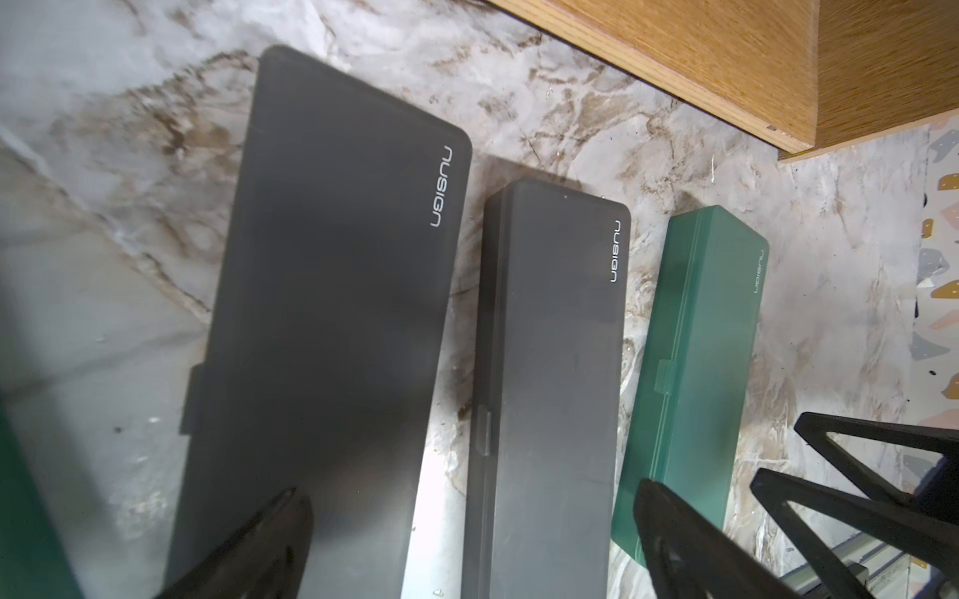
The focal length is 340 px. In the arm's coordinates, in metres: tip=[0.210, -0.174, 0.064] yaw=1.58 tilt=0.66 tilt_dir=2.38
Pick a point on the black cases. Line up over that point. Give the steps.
Black cases: pixel (556, 373)
Spot straight below the gripper: (435, 460)
Error right in the picture ≈ 0.054 m
Error up in the picture ≈ 0.025 m
Picture right, in the arm's axes = (cos(yaw), sin(yaw)) = (cos(1.58), sin(1.58)) = (-0.009, 1.000)
Picture up, in the arm's axes = (-sin(yaw), cos(yaw)) = (-1.000, -0.009)
Move = error right × picture right + error up × picture up = 0.054 × (-0.009, 1.000) + 0.025 × (-1.000, -0.009) = (-0.025, 0.054) m
New position = tip + move = (0.210, -0.174) + (-0.025, 0.054) = (0.185, -0.120) m
Length of the move = √((-0.025)² + 0.054²) = 0.060 m
Lined up already (within 0.02 m)? 0.060 ≥ 0.02, so no
